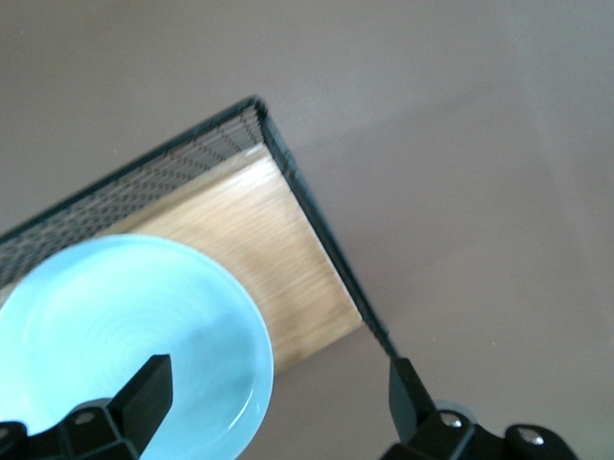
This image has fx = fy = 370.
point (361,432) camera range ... 46 centimeters.
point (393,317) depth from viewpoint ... 45 centimeters.
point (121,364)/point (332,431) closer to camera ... Point (121,364).
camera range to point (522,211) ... 45 centimeters.
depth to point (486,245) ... 45 centimeters.
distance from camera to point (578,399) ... 48 centimeters.
